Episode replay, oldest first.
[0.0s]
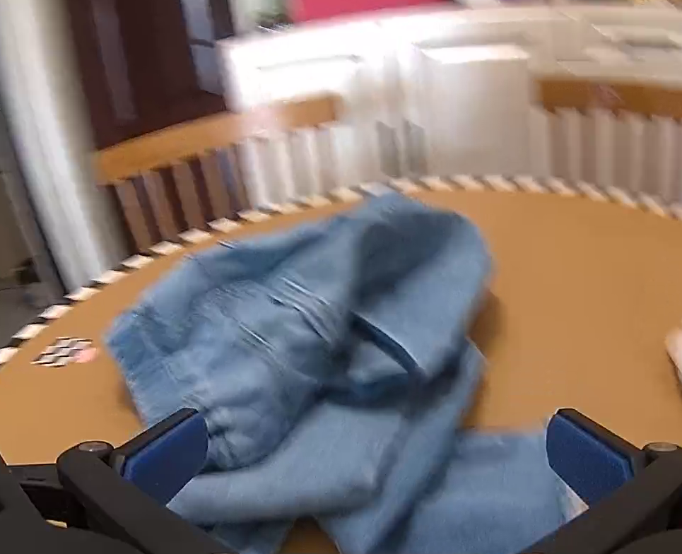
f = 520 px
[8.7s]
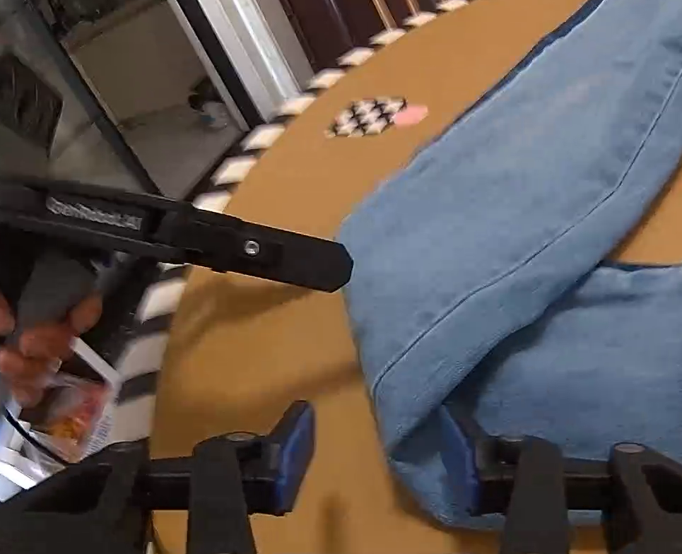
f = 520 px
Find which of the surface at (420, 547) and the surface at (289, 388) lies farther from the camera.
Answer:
the surface at (289, 388)
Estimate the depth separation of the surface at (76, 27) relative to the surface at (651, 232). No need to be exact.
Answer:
2.84 m
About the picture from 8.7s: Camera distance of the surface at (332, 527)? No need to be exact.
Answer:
0.19 m
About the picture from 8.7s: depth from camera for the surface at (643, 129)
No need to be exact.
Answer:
0.26 m
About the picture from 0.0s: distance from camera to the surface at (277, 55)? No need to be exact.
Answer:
1.30 m
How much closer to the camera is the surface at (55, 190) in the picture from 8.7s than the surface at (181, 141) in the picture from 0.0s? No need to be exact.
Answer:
0.75 m
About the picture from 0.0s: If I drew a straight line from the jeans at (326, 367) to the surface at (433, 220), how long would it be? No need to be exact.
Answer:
0.16 m
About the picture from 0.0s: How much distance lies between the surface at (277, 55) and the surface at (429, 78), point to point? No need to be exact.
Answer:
0.40 m
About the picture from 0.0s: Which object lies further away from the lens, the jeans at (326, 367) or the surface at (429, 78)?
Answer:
the surface at (429, 78)
